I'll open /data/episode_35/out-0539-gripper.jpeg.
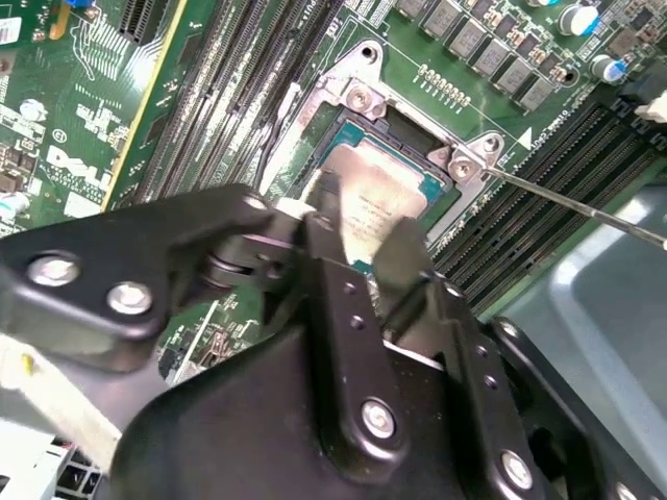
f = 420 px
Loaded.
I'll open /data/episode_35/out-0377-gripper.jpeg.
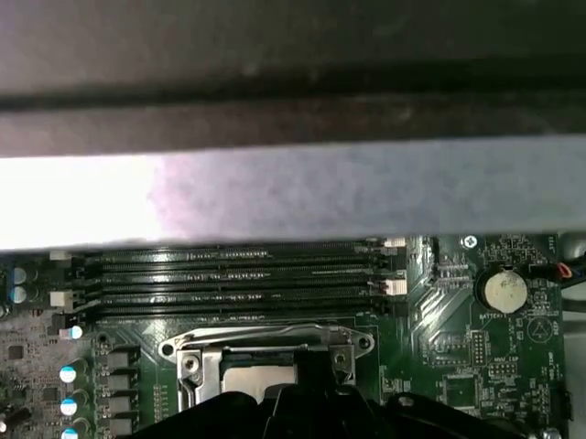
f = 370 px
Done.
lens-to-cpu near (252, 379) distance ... 6.5 inches
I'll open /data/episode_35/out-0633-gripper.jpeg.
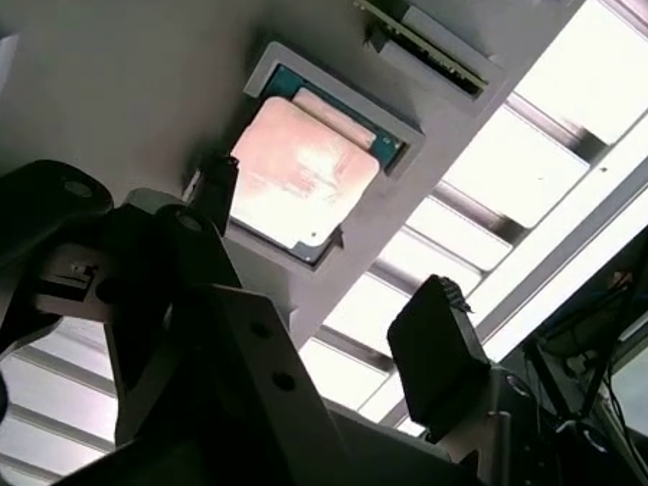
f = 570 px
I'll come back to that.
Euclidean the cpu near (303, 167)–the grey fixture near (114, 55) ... 2.7 inches
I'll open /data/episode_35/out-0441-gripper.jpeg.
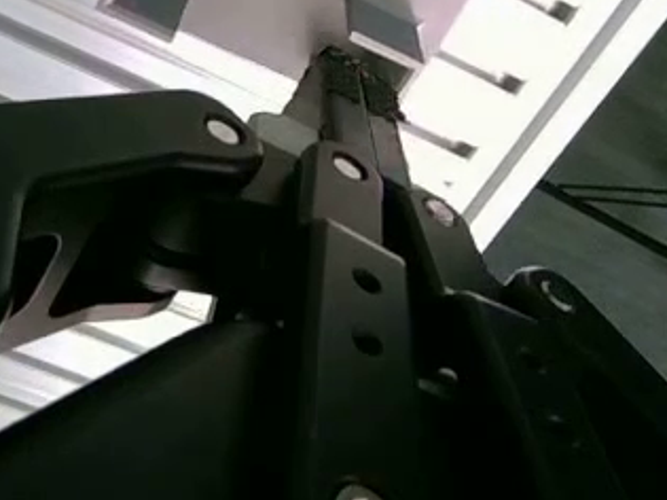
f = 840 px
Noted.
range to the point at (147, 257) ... 4.2 inches
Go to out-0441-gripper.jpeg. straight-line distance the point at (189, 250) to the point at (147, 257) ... 0.2 inches
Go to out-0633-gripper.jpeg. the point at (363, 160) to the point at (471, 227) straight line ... 2.5 inches
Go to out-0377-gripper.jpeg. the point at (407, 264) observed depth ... 6.8 inches
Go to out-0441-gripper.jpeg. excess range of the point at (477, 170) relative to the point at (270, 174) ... 11.7 inches
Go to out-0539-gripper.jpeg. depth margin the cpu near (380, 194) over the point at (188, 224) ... 2.7 inches
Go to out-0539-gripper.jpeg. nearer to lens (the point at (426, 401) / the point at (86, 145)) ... the point at (426, 401)
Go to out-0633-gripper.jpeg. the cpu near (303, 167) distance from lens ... 7.2 inches
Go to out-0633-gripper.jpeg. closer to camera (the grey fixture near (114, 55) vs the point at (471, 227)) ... the grey fixture near (114, 55)
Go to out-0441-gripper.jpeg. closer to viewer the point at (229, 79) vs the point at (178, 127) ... the point at (178, 127)
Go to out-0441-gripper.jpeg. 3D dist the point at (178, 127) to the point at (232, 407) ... 1.7 inches
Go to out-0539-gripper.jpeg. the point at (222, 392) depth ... 2.4 inches
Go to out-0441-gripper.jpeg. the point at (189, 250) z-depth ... 4.3 inches
